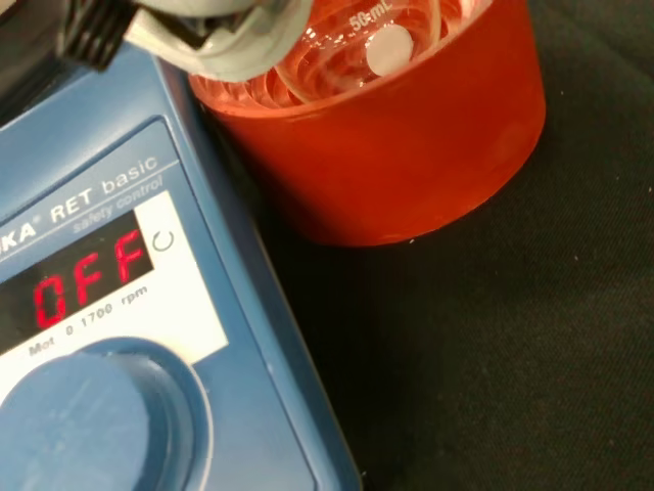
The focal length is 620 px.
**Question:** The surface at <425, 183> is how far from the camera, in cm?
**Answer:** approximately 15.9 centimeters

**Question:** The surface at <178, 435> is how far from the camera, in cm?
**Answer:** approximately 10.8 centimeters

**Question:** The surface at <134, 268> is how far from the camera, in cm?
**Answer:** approximately 13.0 centimeters

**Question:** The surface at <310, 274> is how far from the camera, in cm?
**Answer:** approximately 17.8 centimeters

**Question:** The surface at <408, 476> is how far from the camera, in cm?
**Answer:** approximately 13.2 centimeters

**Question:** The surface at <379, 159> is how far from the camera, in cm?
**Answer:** approximately 15.2 centimeters

